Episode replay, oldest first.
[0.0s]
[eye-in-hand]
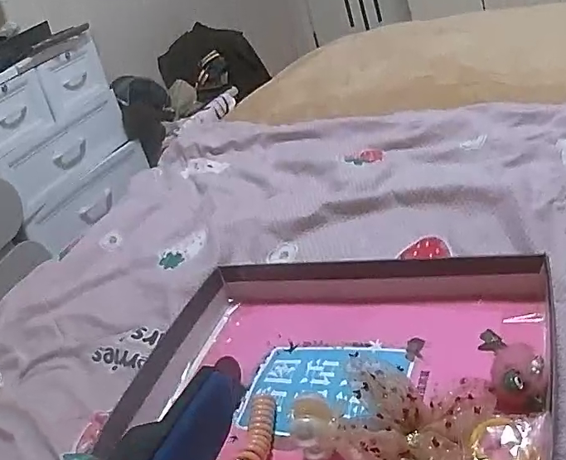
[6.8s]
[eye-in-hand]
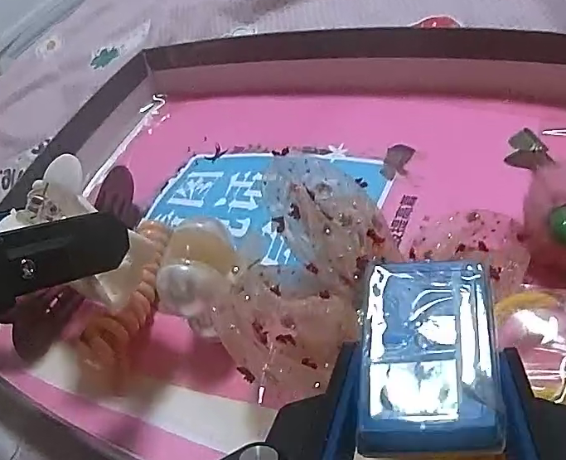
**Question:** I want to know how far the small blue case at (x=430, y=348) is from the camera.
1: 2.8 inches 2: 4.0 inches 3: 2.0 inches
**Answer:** 2

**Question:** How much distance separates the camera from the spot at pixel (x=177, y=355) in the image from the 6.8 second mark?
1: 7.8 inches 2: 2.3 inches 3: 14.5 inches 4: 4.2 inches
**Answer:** 1

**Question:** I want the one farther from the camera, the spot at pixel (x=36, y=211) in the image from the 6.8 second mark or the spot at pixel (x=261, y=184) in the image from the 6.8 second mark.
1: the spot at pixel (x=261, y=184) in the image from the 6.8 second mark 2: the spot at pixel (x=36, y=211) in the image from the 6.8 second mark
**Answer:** 1

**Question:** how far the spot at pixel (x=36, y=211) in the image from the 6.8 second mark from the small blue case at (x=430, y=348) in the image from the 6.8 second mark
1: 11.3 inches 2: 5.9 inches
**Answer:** 2

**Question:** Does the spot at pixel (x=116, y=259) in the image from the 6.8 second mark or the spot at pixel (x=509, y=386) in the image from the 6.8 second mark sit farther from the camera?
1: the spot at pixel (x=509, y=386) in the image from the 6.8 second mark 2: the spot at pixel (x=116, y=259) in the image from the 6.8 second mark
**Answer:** 2

